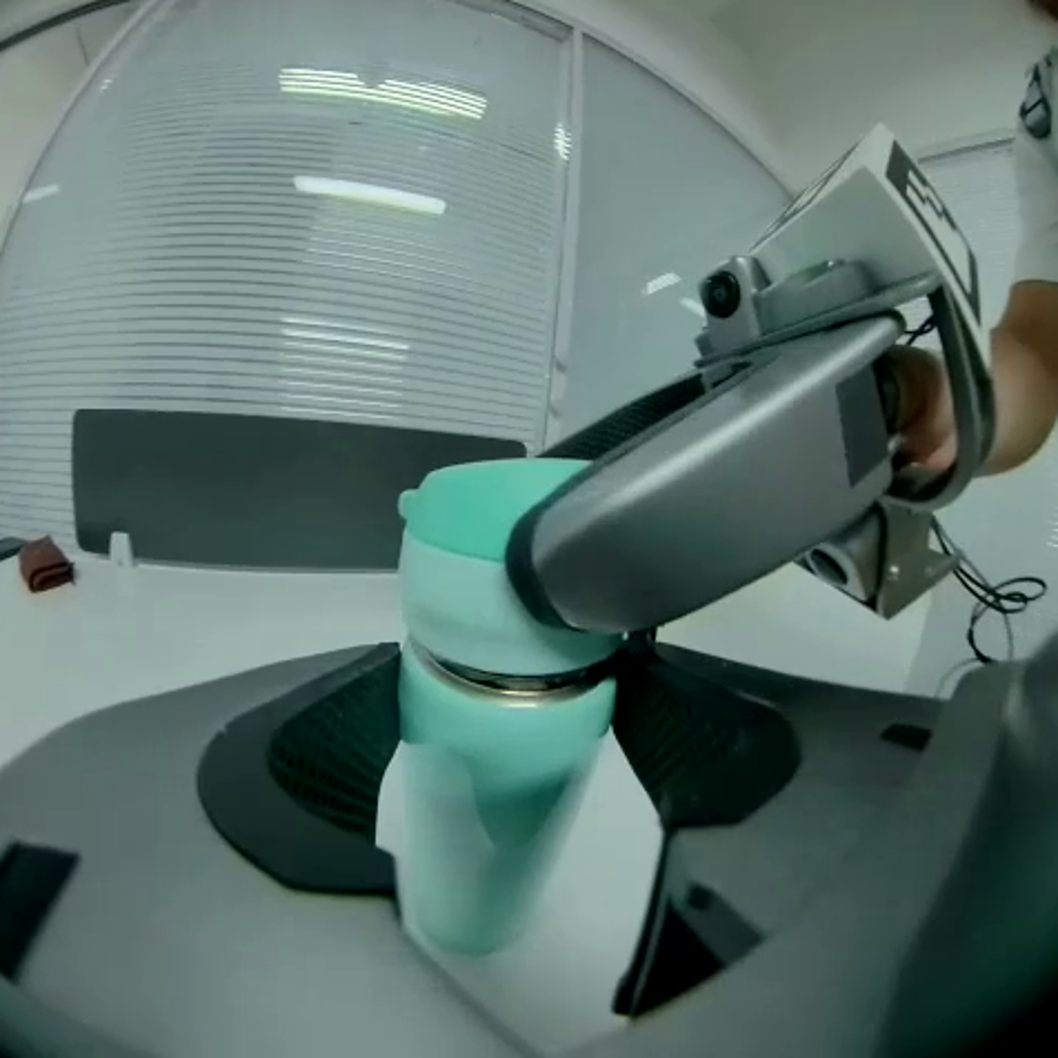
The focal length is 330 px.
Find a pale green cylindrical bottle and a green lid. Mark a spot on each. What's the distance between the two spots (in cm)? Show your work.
Pale green cylindrical bottle: pixel (505, 701), depth ~ 7.2 cm
Green lid: pixel (467, 510), depth ~ 6.6 cm
Offset in the image plane ~ 4.7 cm
Depth offset = 7.2 - 6.6 = 0.6 cm
Straight-line distance = sqrt(offset in the image plane**2 + depth offset**2) = sqrt(4.7**2 + 0.6**2) = 4.7 cm
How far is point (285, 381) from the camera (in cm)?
48.3
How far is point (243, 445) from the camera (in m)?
0.44
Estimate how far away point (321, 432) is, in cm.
49.2
